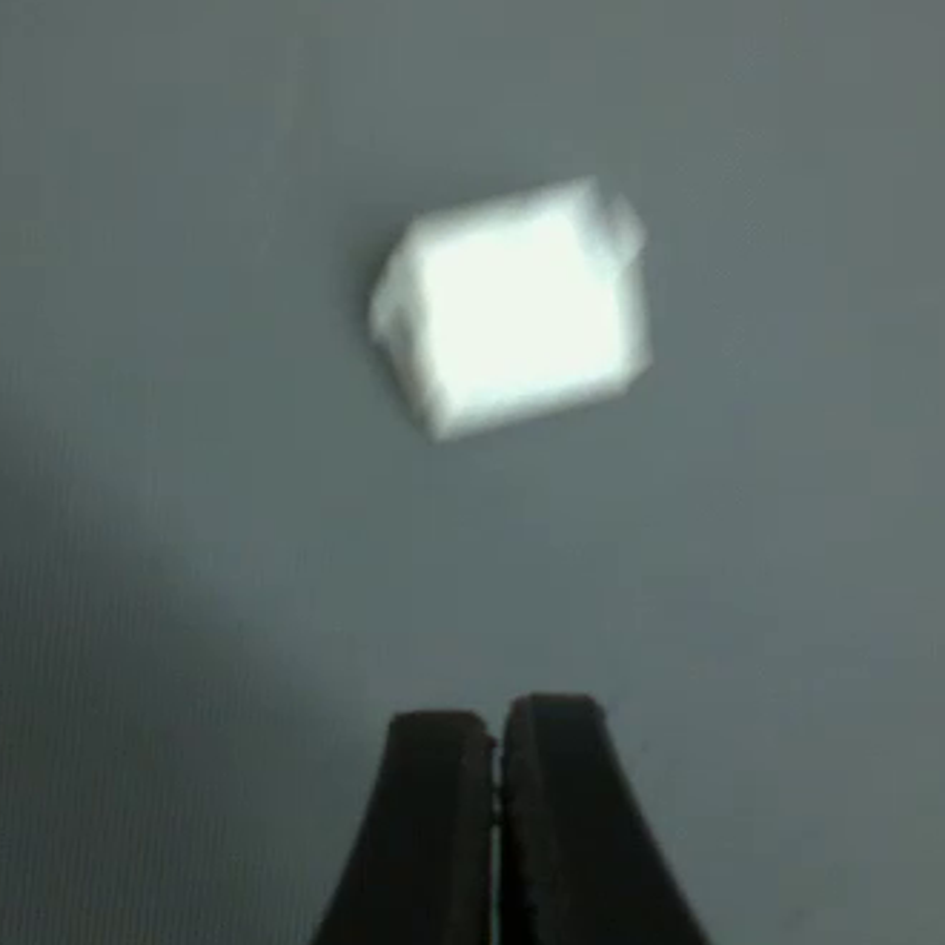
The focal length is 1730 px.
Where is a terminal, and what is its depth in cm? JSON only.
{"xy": [514, 307], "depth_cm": 20.9}
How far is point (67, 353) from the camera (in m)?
0.216
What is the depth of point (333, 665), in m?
0.219
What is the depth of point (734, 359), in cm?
22.4
